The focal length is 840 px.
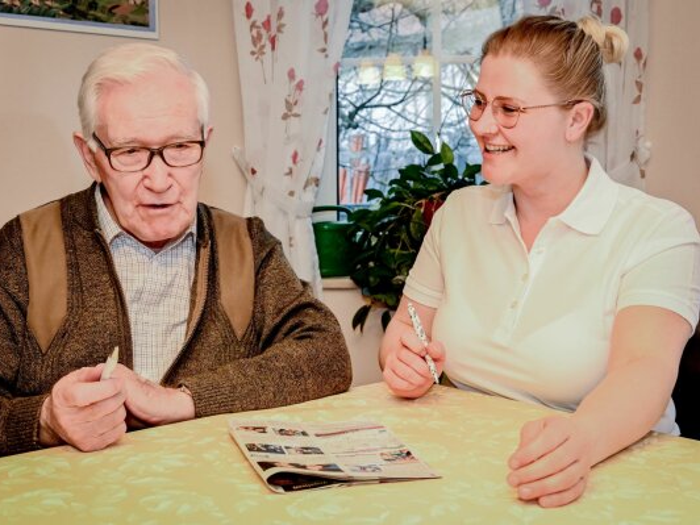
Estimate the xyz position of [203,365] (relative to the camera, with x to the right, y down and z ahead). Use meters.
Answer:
(-0.28, 0.20, 1.62)

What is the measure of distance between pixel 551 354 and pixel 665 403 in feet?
0.91

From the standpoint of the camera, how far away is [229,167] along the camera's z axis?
10.2 feet

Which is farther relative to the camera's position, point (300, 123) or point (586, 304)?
point (300, 123)

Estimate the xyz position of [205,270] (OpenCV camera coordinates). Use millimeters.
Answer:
(-284, 16, 1658)

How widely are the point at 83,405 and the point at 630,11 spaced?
9.23 feet

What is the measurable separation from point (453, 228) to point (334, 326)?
1.13 ft

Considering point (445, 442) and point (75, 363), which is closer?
point (445, 442)

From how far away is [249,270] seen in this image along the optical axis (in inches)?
67.1

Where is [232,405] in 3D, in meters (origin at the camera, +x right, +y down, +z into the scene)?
(-0.20, 0.25, 1.44)

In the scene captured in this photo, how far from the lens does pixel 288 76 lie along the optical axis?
305 centimetres

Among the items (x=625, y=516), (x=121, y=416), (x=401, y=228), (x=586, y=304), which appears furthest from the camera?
(x=401, y=228)

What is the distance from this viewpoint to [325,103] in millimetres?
3107

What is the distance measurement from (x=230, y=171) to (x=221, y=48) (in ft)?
1.47

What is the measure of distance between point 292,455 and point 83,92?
32.7 inches

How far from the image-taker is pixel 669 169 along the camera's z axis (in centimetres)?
334

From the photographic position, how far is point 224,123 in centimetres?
307

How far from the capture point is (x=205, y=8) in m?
3.03

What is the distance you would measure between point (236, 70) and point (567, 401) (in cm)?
199

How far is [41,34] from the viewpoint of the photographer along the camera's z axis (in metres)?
2.78

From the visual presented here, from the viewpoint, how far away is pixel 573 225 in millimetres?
1573

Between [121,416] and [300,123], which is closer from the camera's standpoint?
[121,416]

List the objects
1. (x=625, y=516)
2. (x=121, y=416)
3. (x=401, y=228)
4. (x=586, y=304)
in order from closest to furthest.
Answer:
(x=625, y=516)
(x=121, y=416)
(x=586, y=304)
(x=401, y=228)
